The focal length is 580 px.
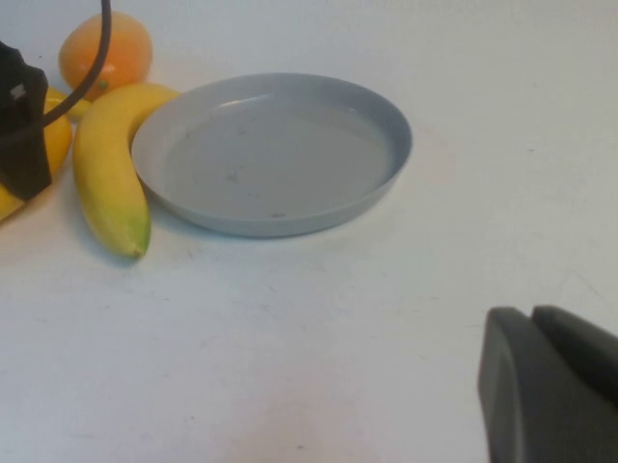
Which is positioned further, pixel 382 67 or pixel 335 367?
pixel 382 67

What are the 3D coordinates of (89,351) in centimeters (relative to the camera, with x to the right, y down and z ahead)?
(-9.5, 5.1, 26.2)

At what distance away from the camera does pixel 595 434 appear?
0.231 ft

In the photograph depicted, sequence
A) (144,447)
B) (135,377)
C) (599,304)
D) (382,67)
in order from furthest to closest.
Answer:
(382,67), (599,304), (135,377), (144,447)

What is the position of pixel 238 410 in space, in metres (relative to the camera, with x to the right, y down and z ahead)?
(-0.025, 0.071, 0.240)

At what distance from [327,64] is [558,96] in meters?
0.180

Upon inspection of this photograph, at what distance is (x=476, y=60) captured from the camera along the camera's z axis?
1.593 feet

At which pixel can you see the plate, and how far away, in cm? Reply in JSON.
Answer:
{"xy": [271, 155], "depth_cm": 37.2}

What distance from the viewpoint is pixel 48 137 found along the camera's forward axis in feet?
1.126

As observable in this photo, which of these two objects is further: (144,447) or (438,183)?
(438,183)

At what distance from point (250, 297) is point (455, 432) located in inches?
4.42

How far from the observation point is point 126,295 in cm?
28.8

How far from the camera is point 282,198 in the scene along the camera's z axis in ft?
1.118

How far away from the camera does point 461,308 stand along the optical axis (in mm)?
281

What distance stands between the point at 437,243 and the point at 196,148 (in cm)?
16.6

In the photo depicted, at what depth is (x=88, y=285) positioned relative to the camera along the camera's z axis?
0.293 meters

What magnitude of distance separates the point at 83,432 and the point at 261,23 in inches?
16.56

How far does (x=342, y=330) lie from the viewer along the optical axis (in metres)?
0.271
